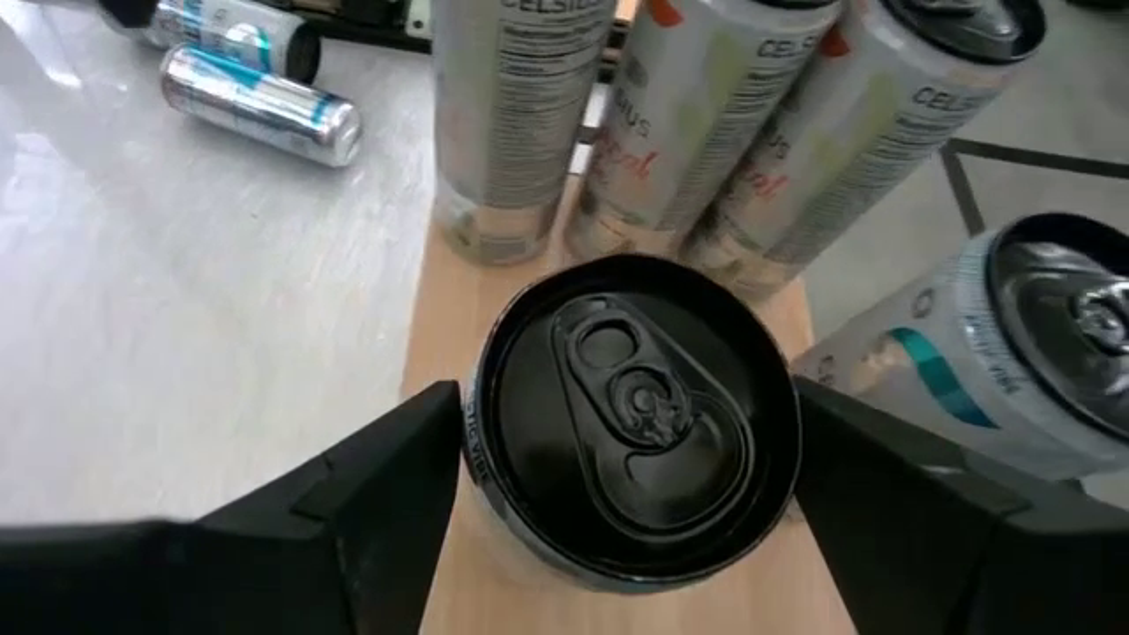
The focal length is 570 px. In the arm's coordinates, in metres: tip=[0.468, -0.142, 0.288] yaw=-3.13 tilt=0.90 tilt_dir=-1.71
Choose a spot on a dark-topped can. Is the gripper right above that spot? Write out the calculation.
Dark-topped can: at (630, 415)
Where the gripper would land: (615, 412)
Error right in the image ≈ 0.000 m
Error up in the image ≈ -0.003 m
Image right, in the arm's axes = (cos(yaw), sin(yaw)) = (cos(-3.13), sin(-3.13)) = (-1.000, -0.012)
Image up, in the arm's axes = (-sin(yaw), cos(yaw)) = (0.012, -1.000)
Move = error right × image right + error up × image up = 0.000 × (-1.000, -0.012) + (-0.003) × (0.012, -1.000) = (0.000, 0.003) m
Target = tip + move = (0.468, -0.142) + (0.000, 0.003) = (0.468, -0.139) m
Distance to move = √(0.000² + 0.003²) = 0.003 m
Lined up (within 0.02 m)? 0.003 < 0.02, so yes
